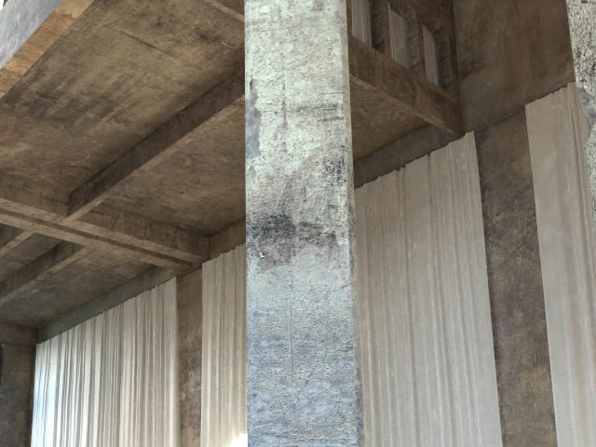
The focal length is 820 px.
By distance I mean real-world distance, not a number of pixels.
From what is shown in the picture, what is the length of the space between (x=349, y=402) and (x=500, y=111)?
12.4 m

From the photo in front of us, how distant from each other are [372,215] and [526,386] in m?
4.62

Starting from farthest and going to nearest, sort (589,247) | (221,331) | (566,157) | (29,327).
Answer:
(29,327) → (221,331) → (566,157) → (589,247)

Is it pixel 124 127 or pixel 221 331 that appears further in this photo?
pixel 221 331

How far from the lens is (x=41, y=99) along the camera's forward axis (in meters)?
14.2

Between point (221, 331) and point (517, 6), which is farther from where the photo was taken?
point (221, 331)

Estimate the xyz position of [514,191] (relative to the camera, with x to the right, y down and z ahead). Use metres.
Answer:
(3.44, -0.49, 13.31)

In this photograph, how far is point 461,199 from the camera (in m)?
13.9

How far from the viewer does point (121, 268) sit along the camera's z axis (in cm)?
2125

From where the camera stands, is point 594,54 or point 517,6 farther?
point 517,6

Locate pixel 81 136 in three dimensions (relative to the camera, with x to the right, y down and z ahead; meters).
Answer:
(-3.93, -1.55, 15.29)

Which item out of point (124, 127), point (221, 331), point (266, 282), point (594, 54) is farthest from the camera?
point (221, 331)

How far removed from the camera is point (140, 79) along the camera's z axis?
13745mm

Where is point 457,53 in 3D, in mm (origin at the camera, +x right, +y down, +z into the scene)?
(2805, -2933, 15113)

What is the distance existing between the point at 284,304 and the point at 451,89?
42.3 ft

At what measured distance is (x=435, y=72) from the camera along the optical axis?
15146 mm

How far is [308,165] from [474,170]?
1168 centimetres

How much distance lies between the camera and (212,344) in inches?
712

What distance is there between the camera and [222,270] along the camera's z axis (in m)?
18.5

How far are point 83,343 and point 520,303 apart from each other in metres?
14.0

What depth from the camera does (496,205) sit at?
531 inches

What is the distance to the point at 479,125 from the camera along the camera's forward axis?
14269 millimetres

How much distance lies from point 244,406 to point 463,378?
18.3ft
